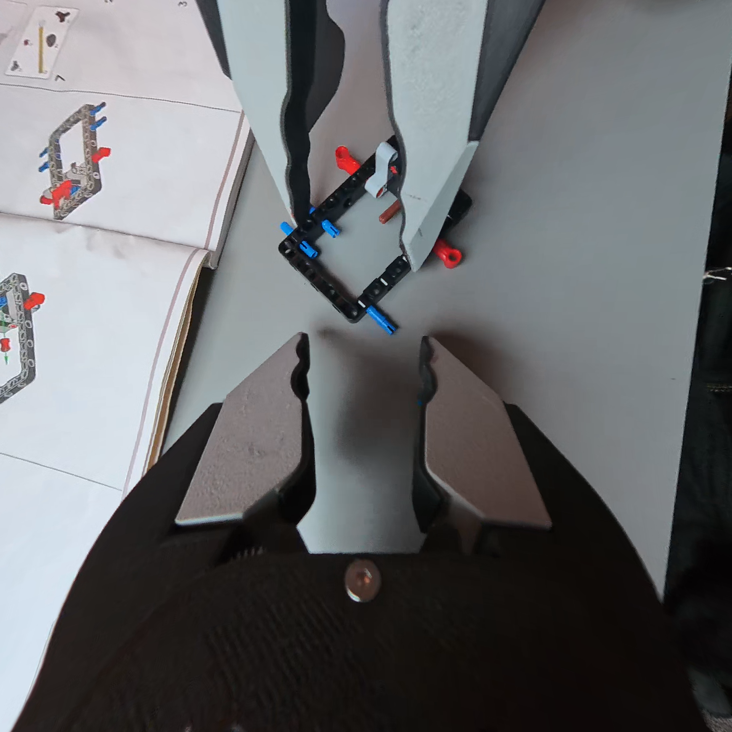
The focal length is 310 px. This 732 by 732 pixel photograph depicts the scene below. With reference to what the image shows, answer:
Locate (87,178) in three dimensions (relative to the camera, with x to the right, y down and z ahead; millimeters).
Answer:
(-159, -107, 176)

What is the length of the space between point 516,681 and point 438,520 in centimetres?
3.2

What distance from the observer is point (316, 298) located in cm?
16.3

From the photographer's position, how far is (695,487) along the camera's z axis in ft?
0.523

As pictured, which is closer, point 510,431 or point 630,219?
point 510,431

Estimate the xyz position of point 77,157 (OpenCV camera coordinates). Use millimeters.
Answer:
(-167, -121, 178)

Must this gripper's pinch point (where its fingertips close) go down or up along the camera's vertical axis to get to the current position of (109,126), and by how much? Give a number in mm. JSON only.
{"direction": "up", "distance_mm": 126}

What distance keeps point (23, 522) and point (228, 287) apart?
154mm

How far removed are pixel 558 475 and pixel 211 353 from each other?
0.159 m

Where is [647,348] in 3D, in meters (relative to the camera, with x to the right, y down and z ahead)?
(0.137, -0.009, 0.149)

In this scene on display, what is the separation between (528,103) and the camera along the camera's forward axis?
0.564 ft

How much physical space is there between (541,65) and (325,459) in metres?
0.249

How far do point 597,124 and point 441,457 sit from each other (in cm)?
21.0

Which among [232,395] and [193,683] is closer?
[193,683]

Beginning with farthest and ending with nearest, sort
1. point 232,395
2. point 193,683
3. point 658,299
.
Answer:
point 658,299 → point 232,395 → point 193,683

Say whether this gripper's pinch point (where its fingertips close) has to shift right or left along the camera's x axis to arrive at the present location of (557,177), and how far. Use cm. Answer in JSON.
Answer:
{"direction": "right", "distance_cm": 10.3}

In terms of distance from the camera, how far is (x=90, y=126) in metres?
0.181

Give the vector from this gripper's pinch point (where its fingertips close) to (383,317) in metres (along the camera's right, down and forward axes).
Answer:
(0.009, -0.009, 0.002)

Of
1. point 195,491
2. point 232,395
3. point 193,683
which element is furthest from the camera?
point 232,395

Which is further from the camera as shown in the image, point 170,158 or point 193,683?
point 170,158

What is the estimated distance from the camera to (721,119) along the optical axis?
0.163 m

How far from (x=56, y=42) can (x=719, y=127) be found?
15.33 inches

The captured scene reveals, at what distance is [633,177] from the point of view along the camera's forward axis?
0.532ft

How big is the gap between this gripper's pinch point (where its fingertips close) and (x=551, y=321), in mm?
94

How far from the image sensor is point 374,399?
0.505ft

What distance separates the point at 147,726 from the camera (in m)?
0.037

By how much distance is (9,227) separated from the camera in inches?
6.56
